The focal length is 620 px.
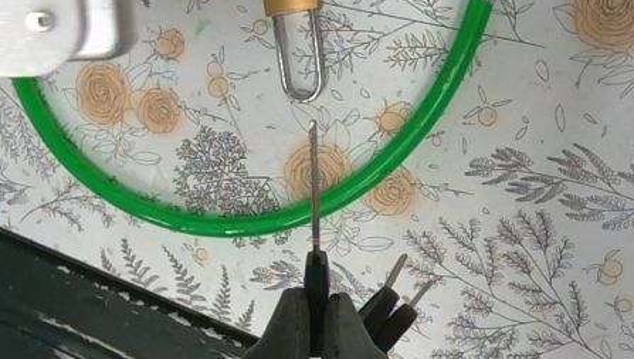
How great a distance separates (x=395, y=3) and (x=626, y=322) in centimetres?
20.2

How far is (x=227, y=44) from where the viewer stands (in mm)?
354

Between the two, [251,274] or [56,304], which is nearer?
[251,274]

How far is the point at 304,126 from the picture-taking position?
34.6cm

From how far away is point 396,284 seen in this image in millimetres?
342

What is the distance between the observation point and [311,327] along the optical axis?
0.121 metres

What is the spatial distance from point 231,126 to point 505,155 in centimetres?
15.4

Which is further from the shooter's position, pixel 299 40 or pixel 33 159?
pixel 33 159

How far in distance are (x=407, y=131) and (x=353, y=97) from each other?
0.037m

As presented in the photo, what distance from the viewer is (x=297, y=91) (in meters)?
0.344

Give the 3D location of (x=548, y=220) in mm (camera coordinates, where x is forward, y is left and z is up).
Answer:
(312, -118, -21)

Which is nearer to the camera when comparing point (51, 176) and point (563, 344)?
point (563, 344)

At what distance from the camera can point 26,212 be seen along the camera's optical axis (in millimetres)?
419

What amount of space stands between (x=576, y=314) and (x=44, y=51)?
0.274 m

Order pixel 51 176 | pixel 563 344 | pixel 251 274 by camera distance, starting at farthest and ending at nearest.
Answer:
pixel 51 176
pixel 251 274
pixel 563 344

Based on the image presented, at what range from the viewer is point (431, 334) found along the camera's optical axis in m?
0.340

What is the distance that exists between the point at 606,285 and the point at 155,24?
0.944 feet

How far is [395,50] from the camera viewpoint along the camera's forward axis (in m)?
0.324

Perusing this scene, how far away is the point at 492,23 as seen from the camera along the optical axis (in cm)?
30.7

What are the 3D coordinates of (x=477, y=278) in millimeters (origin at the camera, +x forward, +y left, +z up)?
(327, -87, -54)

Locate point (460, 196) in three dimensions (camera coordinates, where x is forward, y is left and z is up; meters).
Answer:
(0.324, -0.076, -0.009)

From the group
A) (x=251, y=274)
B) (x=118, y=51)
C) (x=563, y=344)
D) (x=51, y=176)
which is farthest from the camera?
(x=51, y=176)

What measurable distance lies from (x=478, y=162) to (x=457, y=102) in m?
0.033
